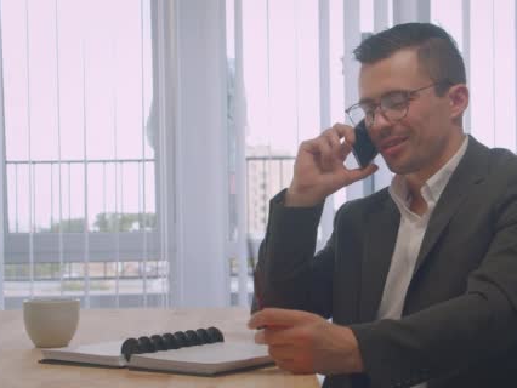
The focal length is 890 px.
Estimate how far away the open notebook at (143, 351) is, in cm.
137.8
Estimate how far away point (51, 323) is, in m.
1.555
